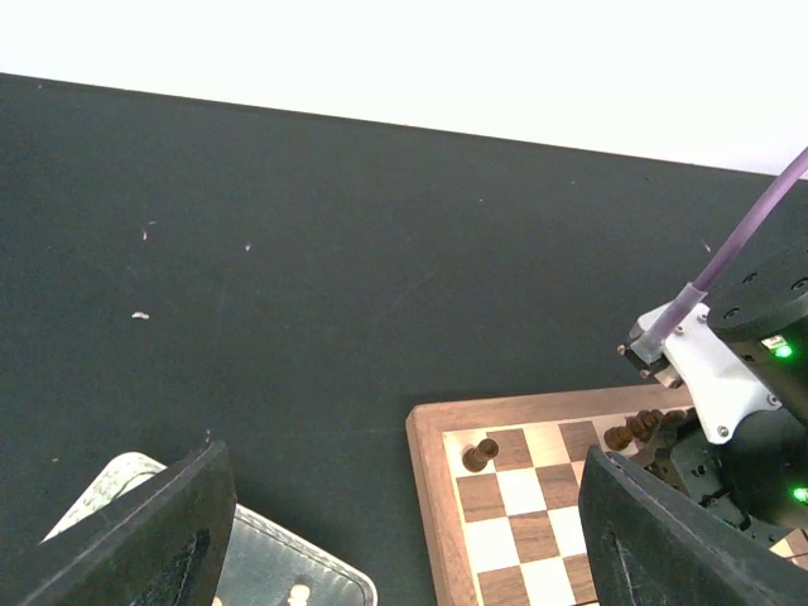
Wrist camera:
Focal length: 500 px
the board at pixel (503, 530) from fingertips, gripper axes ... 6.2 centimeters to the right, 20.5 centimeters down, 16.0 centimeters forward
